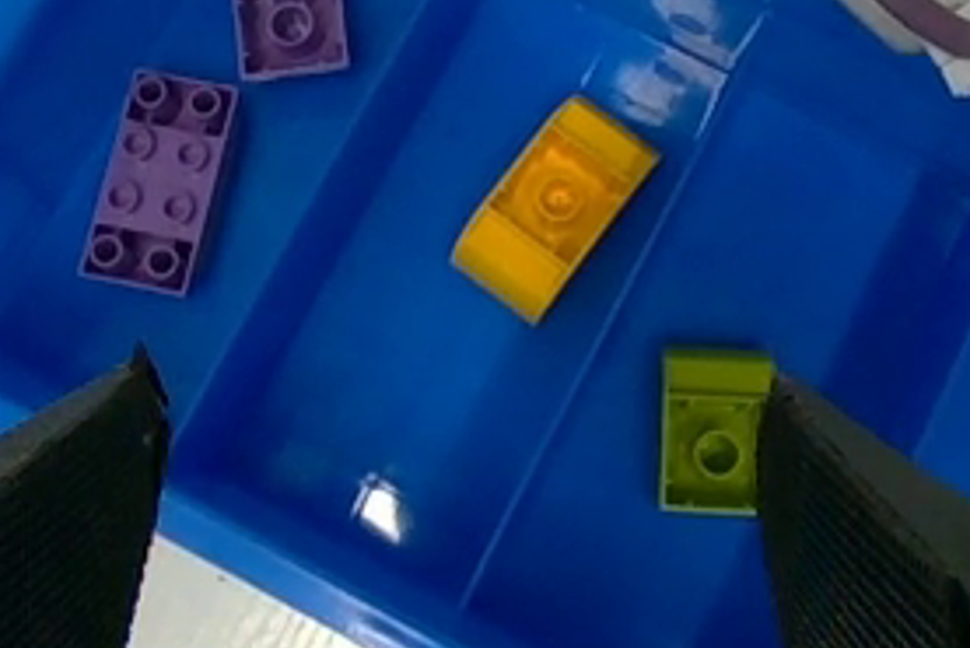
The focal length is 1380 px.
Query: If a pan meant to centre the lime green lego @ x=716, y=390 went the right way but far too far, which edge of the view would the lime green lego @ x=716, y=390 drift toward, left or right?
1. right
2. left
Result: 2. left
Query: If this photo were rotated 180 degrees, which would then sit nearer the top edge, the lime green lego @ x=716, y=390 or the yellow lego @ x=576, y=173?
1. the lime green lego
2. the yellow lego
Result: 1. the lime green lego
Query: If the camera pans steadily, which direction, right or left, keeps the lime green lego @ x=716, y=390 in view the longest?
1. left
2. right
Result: 2. right
